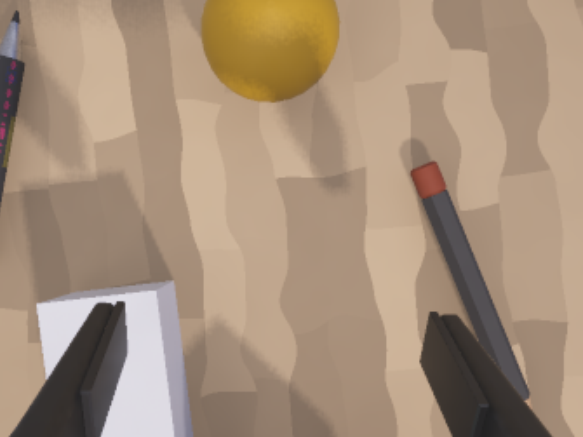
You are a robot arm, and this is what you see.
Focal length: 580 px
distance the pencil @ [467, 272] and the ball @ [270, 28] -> 101 mm.
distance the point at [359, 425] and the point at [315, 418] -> 16 mm.
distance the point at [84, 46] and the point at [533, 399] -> 200 mm.
